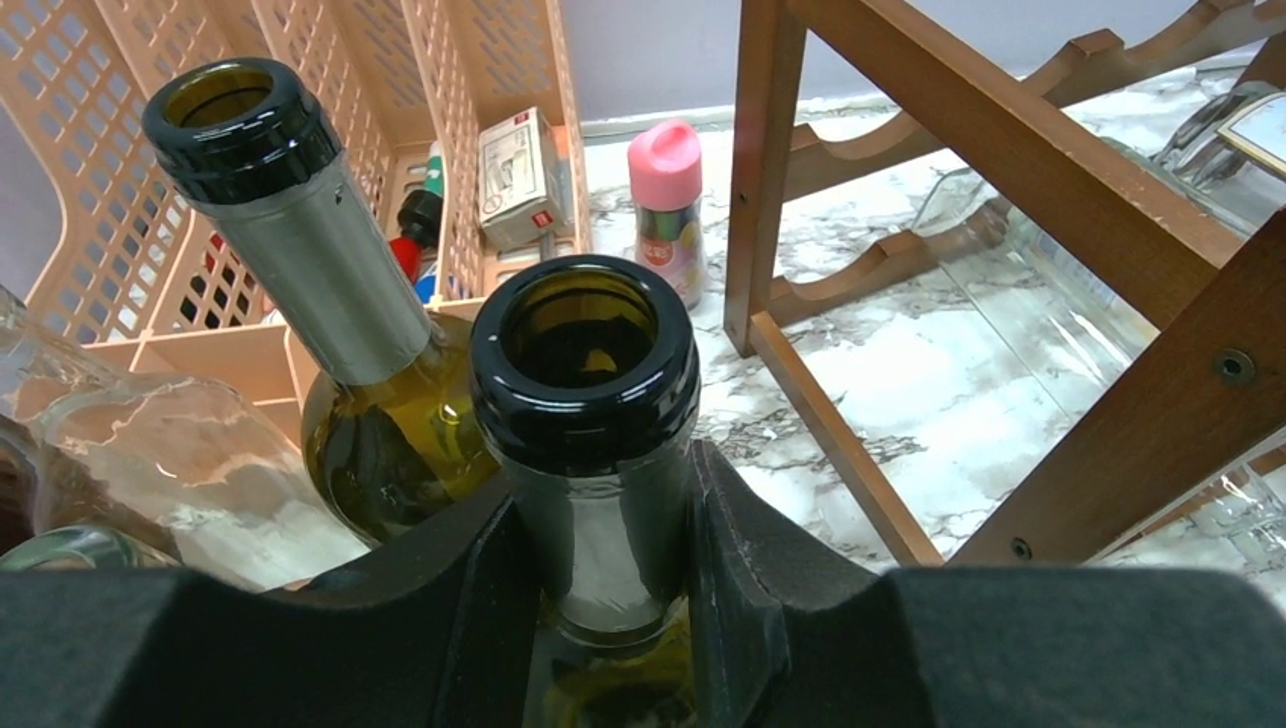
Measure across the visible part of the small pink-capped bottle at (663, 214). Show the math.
Actual size ≈ 3.8 cm
Edges: (635, 215), (699, 213)
Size in the image = √((699 − 635)² + (215 − 213)²) = 64 px
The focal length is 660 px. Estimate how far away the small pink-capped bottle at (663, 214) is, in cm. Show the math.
Depth = focal length × actual size ÷ size in the image = 660 × 3.8 ÷ 64 = 39.2 cm
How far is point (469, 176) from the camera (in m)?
0.477
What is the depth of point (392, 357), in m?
0.158
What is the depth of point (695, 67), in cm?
56.5
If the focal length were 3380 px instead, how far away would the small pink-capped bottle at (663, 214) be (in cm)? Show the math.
Depth = focal length × actual size ÷ size in the image = 3380 × 3.8 ÷ 64 = 200.7 cm
